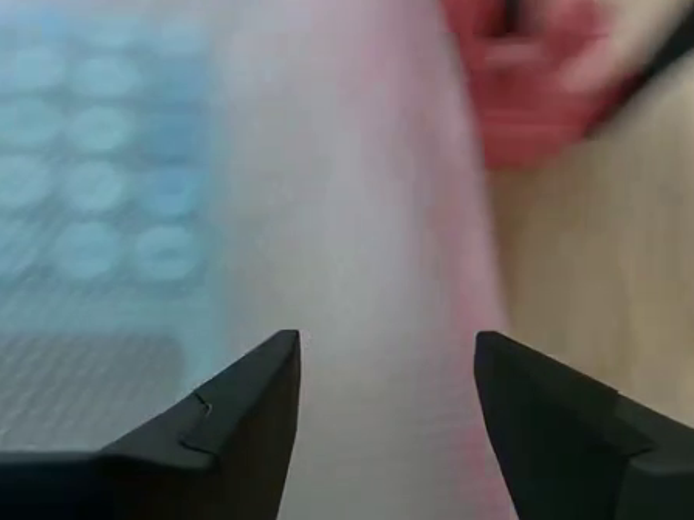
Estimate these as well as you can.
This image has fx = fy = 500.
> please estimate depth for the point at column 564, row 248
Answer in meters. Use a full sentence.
In this image, the depth of the point at column 564, row 248 is roughly 0.191 meters.
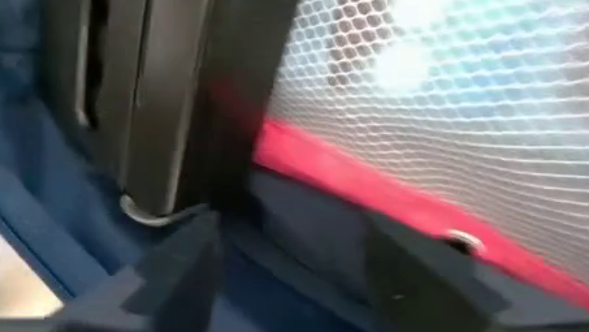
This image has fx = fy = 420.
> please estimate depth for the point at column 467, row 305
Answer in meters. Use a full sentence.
In this image, the depth of the point at column 467, row 305 is roughly 0.066 meters.
